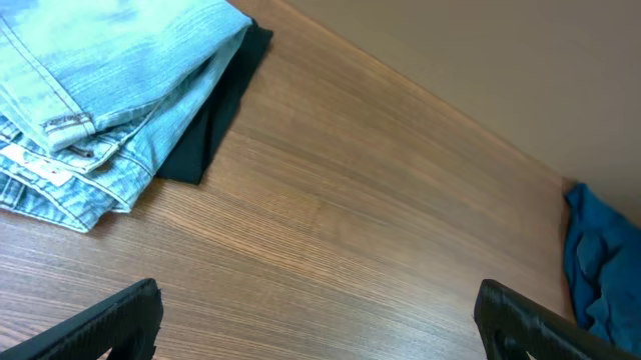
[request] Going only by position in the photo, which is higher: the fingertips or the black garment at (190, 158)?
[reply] In the photo, the black garment at (190, 158) appears higher than the fingertips.
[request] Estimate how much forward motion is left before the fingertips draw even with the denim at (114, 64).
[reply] 249 millimetres forward.
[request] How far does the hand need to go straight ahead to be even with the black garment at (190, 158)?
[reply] About 256 millimetres, forward only.
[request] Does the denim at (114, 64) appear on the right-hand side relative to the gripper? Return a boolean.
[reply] False
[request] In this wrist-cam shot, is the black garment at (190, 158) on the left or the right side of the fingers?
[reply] Looks like left.
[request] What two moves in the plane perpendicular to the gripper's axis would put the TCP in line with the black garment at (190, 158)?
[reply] Go 142 millimetres left and 61 millimetres down.
